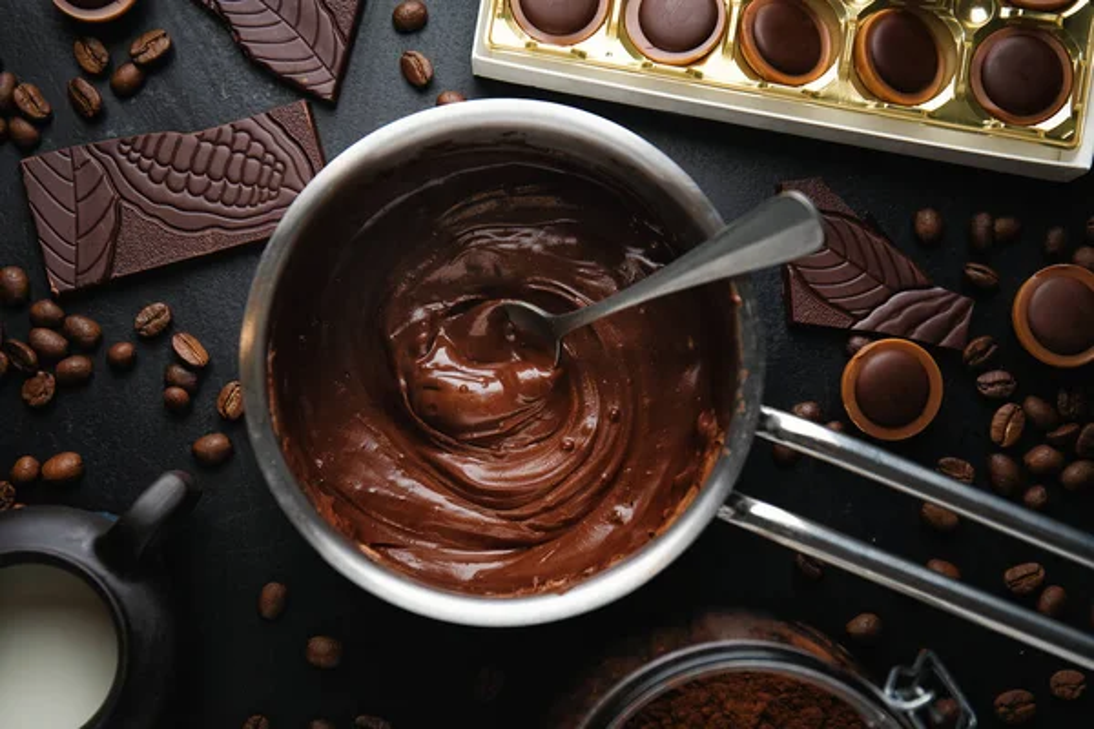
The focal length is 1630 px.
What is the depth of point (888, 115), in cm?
50.3
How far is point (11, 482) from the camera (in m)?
0.500
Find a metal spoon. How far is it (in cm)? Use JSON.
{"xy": [691, 268], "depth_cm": 39.1}
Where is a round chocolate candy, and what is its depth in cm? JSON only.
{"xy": [1021, 75], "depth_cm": 50.2}
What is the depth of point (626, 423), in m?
0.461
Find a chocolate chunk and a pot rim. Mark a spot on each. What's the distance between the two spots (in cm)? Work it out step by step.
Chocolate chunk: pixel (168, 194), depth: about 50.5 cm
Pot rim: pixel (258, 365), depth: about 41.2 cm
Offset in the image plane: about 6.9 cm
Depth offset = 50.5 - 41.2 = 9.3 cm
Distance = sqrt(offset in the image plane^2 + depth offset^2) = sqrt(6.9^2 + 9.3^2) = 11.6 cm
